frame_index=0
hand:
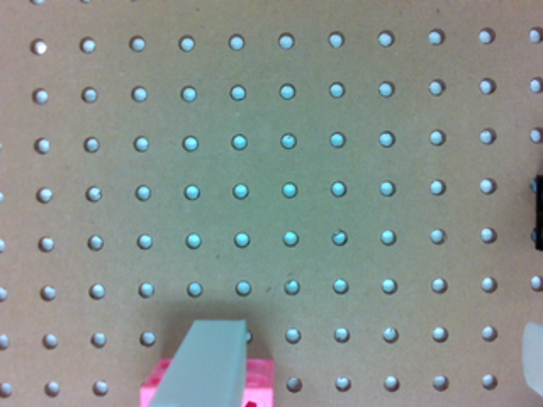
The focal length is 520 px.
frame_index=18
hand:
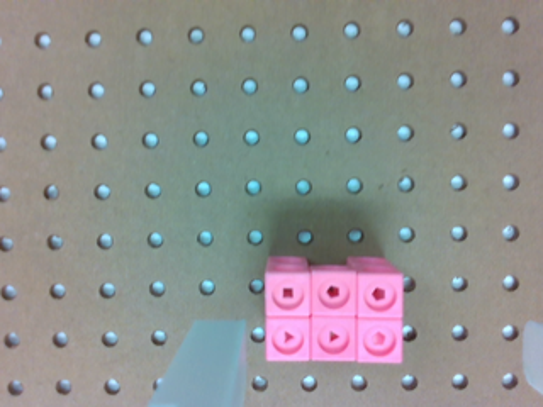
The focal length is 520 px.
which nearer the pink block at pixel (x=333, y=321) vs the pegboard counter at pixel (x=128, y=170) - the pink block
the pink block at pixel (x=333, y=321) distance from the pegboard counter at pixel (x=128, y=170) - 12.5cm
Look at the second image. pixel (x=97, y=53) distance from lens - 25.7cm
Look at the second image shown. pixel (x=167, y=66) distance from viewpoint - 25.6cm
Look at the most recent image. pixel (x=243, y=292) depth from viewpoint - 26.3cm
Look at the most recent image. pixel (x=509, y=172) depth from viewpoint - 25.6cm
